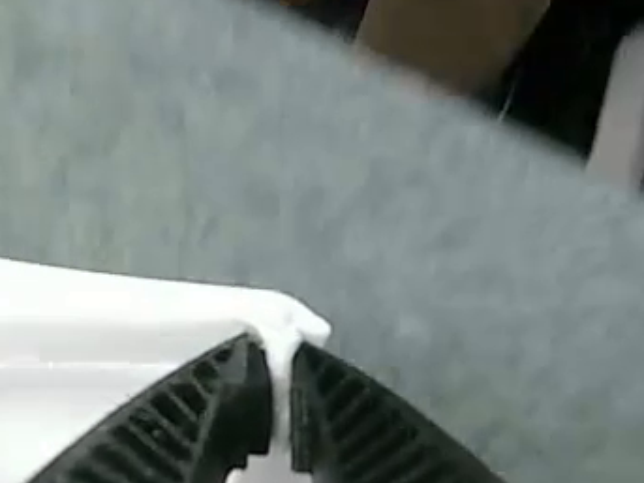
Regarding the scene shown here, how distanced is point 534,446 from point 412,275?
0.262 feet

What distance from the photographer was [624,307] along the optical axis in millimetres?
351

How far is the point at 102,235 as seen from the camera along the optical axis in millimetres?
323

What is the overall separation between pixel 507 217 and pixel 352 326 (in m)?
0.084

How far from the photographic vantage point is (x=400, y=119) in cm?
36.4

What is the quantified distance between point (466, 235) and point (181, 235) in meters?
0.116

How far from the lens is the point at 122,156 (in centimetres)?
33.6

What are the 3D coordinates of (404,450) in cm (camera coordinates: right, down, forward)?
(1.0, 2.6, 10.6)

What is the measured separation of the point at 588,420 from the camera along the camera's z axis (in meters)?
0.332

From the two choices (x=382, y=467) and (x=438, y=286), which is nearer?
(x=382, y=467)

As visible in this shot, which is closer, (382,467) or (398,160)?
(382,467)

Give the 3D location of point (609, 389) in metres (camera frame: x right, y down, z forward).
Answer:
(0.114, 0.059, 0.337)

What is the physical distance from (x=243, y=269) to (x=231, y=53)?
9.6 cm

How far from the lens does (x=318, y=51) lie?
368 mm

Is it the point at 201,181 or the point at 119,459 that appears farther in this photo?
the point at 201,181

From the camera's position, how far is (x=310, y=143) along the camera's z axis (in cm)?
35.2

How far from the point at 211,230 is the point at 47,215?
0.061m

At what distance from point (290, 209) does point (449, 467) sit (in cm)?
24.4

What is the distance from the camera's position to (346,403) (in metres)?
0.116

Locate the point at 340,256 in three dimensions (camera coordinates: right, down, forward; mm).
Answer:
(7, 6, 338)

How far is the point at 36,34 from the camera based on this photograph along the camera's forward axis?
348mm
